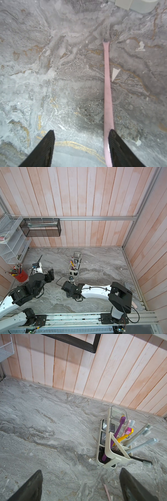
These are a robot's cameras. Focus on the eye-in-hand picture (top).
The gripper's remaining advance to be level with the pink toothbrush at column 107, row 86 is 58 millimetres.
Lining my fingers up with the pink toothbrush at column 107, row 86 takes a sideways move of 35 millimetres to the right.
